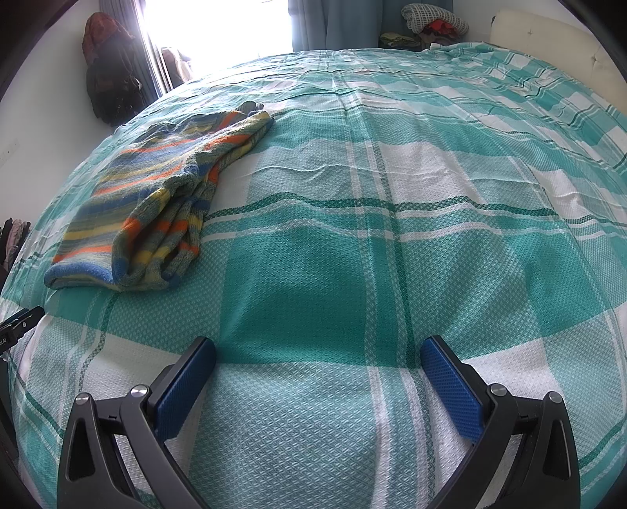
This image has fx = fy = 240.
depth from camera for the spot at pixel <227, 123>
A rough figure will do. Say it as you would aloud. twenty-two centimetres
When you look at this picture and think about how far things are from the camera, which would you say is nearer, the spot at pixel <318, 307> or the spot at pixel <366, 423>? the spot at pixel <366, 423>
What's the z-distance of the spot at pixel <282, 214> from the camera? A rough figure will do. Say it as you would aloud. thirteen centimetres
What's the distance to the spot at pixel <406, 183> from the camera position? A rough figure will do. Say it as you would aloud. fourteen centimetres
Range to the spot at pixel <288, 98>? A rough figure will do. Say it as you would aloud. twenty-eight centimetres
How far off is the spot at pixel <314, 211> from whoever took this picture? A rough figure will do. Say it as you would aloud. thirteen centimetres
